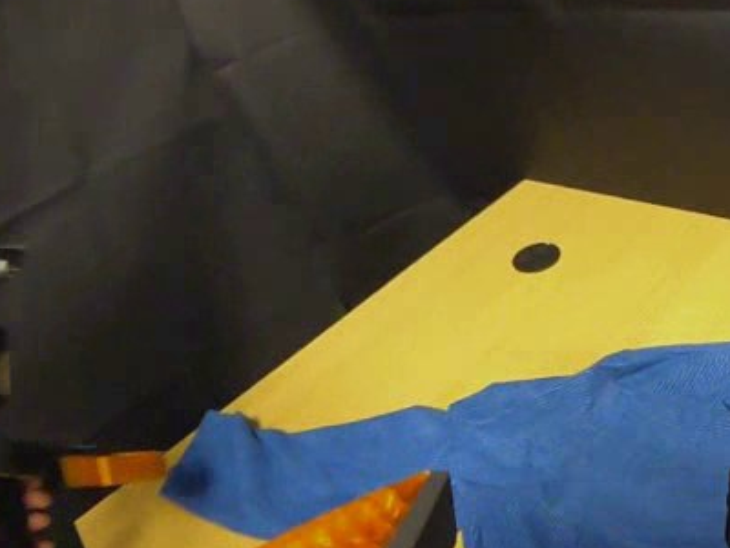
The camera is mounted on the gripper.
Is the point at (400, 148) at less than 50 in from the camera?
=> Yes
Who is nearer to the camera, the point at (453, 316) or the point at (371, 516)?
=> point at (371, 516)
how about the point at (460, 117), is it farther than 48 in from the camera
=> No
